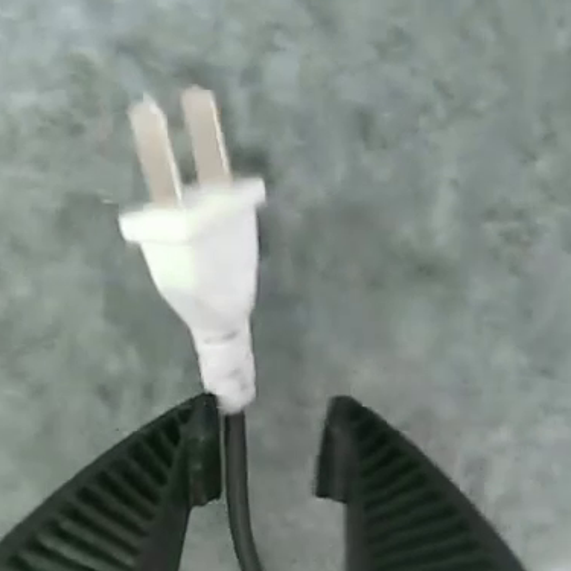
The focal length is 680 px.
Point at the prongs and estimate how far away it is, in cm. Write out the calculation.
Pixel: (206, 134)
Edges: (194, 85), (216, 182)
Size in the image = √((216 - 194)² + (182 - 85)²) = 99 px
Actual size ≈ 1.7 cm
Depth = focal length × actual size / size in the image = 680 × 1.7 / 99 = 11.7 cm
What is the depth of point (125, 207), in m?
0.119
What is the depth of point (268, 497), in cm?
14.0
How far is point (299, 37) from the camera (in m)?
0.114
